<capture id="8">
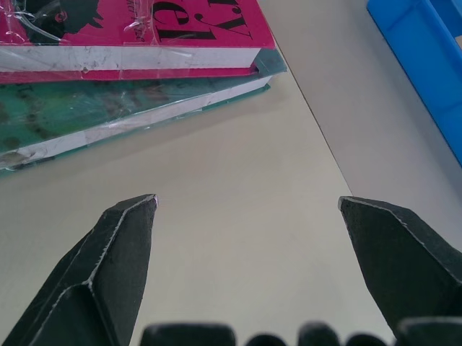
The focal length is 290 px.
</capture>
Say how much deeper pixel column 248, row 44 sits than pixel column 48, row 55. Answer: Roughly 5.7 cm.
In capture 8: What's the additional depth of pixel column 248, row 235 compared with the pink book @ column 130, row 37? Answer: 4.6 cm, approximately.
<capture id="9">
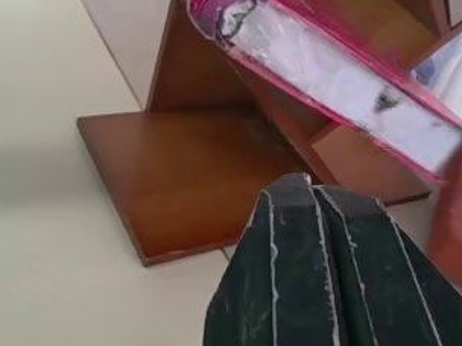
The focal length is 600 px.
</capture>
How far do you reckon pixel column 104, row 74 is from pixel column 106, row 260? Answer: That's roughly 21.3 cm.
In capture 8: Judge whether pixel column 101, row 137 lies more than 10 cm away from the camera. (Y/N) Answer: Y
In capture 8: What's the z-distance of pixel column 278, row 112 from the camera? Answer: Approximately 25.7 cm.
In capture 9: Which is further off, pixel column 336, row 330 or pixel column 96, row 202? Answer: I'd go with pixel column 96, row 202.
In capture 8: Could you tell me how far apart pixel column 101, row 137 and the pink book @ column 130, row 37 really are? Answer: It's about 6.5 cm.
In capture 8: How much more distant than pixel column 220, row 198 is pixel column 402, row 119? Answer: 10.2 cm.
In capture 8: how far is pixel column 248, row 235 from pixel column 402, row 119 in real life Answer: Looks like 23.3 cm.
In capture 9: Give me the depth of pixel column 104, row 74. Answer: About 56.2 cm from the camera.
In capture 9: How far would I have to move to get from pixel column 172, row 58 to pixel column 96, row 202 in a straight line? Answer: Somewhere around 14.0 cm.
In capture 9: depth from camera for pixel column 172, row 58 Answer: It's 50.6 cm away.
